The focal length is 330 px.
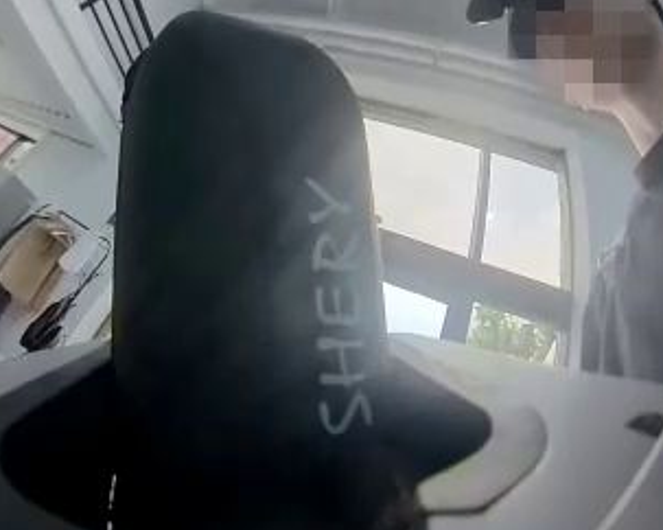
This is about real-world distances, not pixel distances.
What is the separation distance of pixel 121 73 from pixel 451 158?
3.84 meters

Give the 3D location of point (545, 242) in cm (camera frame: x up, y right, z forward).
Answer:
(14.0, 223.1, 336.3)

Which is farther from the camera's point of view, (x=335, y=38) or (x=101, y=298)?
(x=335, y=38)

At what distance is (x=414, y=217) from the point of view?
326.3cm

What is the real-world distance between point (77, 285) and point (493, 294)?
3382 millimetres

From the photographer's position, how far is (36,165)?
109.60 inches

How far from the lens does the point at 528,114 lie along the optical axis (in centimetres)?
328.6

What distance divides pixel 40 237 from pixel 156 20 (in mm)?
2835

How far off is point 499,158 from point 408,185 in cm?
127.9

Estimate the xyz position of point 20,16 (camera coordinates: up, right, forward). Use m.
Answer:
(1.792, -2.316, 1.319)

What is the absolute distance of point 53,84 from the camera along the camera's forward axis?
201.1 centimetres

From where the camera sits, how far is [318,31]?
3.38 meters

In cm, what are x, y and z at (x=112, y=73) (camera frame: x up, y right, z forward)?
(196.9, -228.3, 259.1)

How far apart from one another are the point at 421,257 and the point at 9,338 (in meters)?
3.50

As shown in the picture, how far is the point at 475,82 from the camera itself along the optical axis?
3.36 metres

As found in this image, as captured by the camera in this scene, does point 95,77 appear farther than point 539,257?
No

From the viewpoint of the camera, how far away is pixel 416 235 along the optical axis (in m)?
3.17

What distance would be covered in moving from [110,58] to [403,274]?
11.850ft

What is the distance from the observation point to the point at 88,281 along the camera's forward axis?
221.3 centimetres

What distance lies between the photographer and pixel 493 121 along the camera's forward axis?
3.53 m

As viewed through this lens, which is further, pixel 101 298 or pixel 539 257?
pixel 539 257
